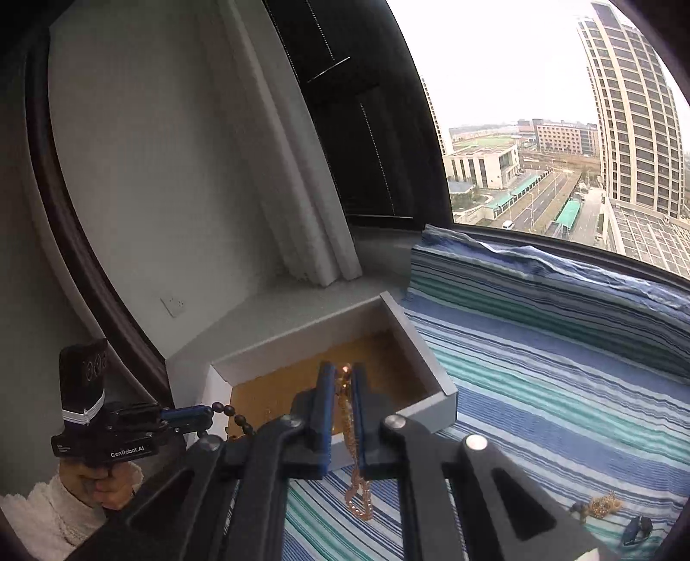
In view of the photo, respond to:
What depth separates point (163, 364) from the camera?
2.850 feet

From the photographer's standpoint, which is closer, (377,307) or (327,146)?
(377,307)

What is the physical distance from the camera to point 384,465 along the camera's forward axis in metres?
0.067

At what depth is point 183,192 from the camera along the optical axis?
807 mm

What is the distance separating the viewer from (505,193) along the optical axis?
22.34 inches

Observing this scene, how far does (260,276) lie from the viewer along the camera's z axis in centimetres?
109.3

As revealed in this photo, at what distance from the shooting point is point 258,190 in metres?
0.906

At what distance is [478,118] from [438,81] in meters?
0.142

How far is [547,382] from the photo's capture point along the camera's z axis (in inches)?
14.64

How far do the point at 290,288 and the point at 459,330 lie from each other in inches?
25.77

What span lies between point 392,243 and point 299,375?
1.541 feet

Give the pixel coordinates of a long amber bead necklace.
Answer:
[356,483]

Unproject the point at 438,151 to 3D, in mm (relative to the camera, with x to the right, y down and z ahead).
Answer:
(267, -399, 614)

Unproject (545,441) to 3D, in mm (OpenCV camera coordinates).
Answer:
(336, 237, 290)

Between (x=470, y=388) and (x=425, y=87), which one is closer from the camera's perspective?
(x=470, y=388)

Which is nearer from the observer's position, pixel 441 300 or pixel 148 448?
pixel 148 448

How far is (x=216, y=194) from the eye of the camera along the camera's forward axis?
0.890 meters

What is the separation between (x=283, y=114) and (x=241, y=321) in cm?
72.2
